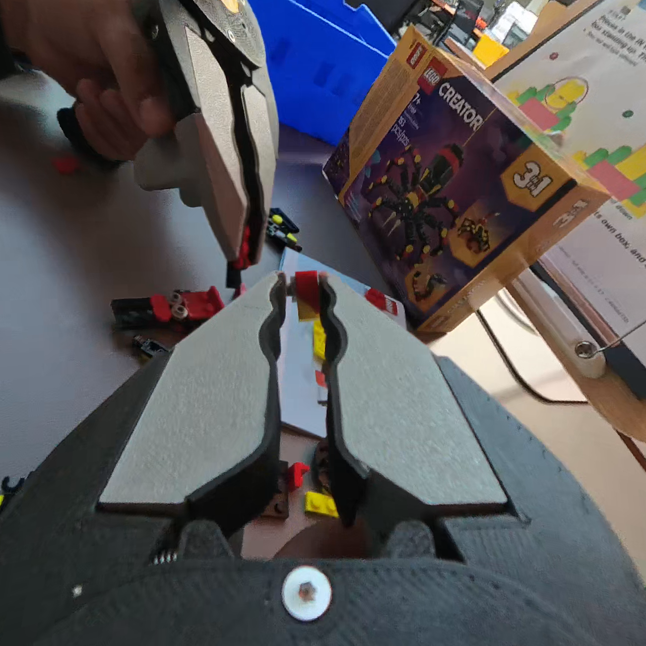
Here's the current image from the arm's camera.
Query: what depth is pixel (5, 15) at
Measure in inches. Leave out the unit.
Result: 8.5
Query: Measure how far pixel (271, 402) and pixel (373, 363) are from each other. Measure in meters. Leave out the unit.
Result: 0.026
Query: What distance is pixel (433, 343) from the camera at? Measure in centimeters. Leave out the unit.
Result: 31.7
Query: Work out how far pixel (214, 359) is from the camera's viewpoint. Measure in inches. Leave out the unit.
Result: 3.6
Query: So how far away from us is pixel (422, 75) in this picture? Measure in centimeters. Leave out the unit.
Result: 30.4
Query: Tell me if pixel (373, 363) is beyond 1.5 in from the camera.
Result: Yes
